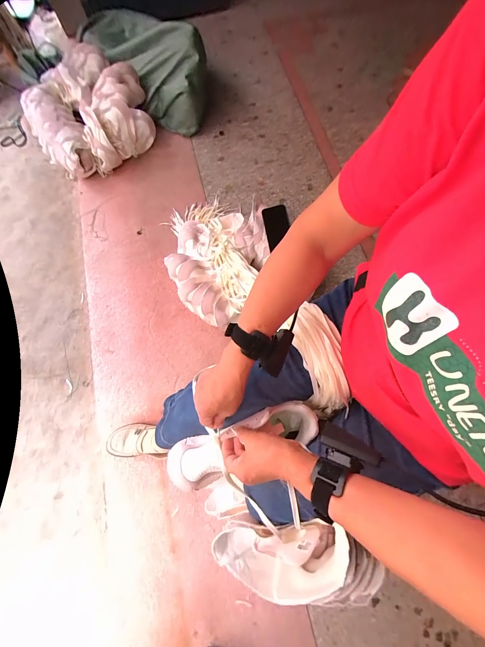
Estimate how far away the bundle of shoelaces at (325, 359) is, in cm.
43.6
